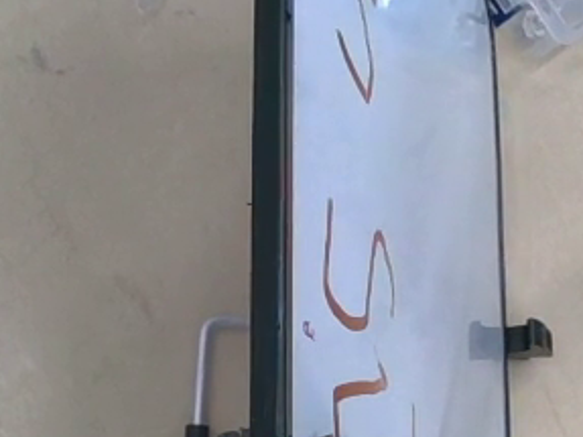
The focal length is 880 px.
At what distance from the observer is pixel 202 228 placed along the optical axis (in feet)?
1.285

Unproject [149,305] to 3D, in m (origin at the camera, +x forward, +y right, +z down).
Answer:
(0.375, -0.060, 0.038)

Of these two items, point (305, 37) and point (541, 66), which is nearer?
point (305, 37)

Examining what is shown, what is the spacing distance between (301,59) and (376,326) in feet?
0.201

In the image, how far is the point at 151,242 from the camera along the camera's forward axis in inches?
15.06

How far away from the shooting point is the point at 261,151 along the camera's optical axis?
5.69 inches

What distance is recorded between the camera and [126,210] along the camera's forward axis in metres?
0.382

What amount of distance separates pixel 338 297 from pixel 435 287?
0.093m

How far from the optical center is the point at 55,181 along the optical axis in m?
0.375

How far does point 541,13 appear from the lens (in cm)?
45.9

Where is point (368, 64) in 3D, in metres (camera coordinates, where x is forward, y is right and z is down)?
(0.199, 0.017, -0.034)

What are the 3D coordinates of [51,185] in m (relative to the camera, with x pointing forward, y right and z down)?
(0.374, -0.100, -0.013)

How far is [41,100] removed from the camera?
1.255 feet

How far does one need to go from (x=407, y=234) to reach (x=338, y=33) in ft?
0.207

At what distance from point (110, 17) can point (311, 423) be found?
30.1 cm

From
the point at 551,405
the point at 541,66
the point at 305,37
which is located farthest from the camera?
the point at 541,66

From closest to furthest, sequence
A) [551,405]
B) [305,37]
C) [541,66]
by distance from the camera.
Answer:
1. [305,37]
2. [551,405]
3. [541,66]

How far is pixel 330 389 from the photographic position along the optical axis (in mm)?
152

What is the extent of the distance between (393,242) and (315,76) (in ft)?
0.187

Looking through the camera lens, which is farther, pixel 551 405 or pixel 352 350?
pixel 551 405

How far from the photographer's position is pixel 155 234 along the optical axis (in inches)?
15.11

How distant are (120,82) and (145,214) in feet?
0.198
